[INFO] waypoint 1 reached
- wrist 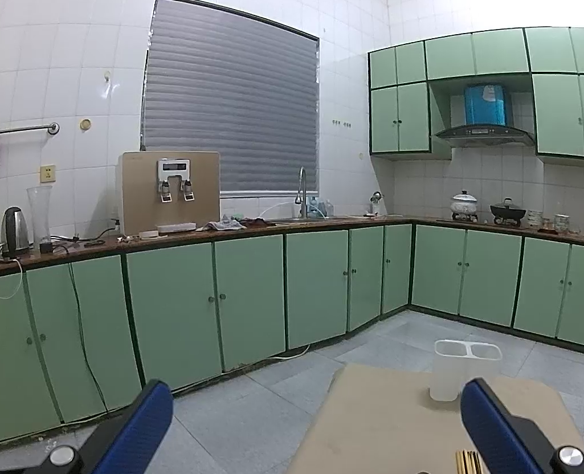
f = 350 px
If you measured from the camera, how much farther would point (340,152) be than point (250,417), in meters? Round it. 1.6 m
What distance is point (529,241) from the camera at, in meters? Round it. 2.1 m
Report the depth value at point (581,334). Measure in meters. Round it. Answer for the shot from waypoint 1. 1.7 m
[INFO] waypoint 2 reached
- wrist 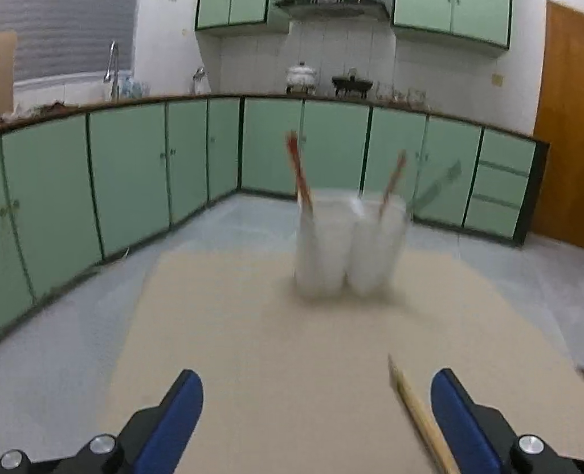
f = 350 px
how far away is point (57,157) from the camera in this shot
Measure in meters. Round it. 1.2 m
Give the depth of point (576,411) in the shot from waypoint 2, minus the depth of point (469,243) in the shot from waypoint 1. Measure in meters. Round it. -2.2 m
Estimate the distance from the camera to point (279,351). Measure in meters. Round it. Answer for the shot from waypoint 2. 0.4 m
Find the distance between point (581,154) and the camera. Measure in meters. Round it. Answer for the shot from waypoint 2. 2.1 m
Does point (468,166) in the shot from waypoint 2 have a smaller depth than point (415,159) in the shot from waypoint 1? yes
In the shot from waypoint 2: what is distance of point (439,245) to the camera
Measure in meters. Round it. 2.0 m
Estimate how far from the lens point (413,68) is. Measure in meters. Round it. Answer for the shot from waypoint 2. 2.4 m
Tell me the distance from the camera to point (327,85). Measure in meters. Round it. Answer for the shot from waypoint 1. 2.8 m
